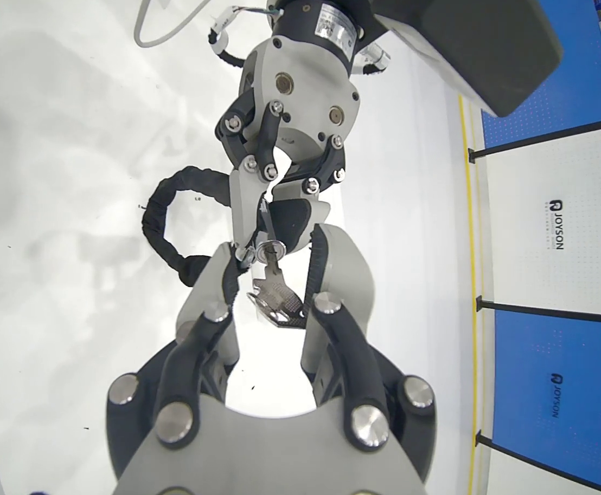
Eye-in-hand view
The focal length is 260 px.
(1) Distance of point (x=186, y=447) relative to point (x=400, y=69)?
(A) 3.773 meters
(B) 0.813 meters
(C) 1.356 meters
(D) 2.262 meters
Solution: (D) 2.262 meters
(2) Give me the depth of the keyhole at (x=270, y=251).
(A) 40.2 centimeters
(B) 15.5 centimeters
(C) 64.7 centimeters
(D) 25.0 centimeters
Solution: (B) 15.5 centimeters
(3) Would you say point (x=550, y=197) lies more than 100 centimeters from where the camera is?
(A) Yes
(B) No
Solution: (A) Yes
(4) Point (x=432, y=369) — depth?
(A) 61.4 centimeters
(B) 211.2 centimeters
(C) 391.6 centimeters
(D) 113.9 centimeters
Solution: (B) 211.2 centimeters
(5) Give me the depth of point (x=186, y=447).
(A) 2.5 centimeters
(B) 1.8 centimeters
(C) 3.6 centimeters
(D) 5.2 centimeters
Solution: (D) 5.2 centimeters
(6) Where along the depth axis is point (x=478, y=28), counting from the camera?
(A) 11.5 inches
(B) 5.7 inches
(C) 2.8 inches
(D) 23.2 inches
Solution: (C) 2.8 inches
